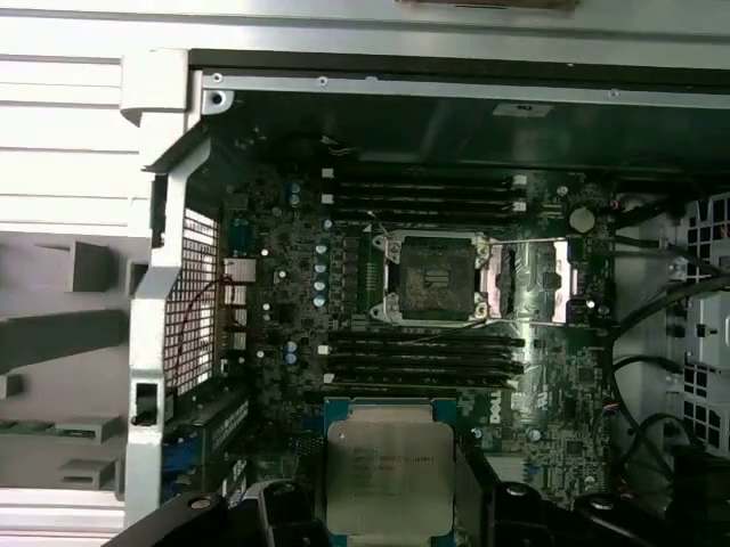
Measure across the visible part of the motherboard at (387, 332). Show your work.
Physical span: about 29.1 cm
Opposite edges: (225, 327), (596, 339)
Span in the image = sqrt((596 - 225)^2 + (339 - 327)^2) = 371 px
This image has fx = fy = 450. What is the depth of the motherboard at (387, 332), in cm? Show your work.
Depth = focal length * physical span / span in the image = 450 * 29.1 / 371 = 35.3 cm
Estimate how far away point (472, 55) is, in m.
0.39
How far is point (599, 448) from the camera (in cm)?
35.8
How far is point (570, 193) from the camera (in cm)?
36.1
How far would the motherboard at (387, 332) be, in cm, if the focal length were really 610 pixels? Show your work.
Depth = focal length * physical span / span in the image = 610 * 29.1 / 371 = 47.8 cm
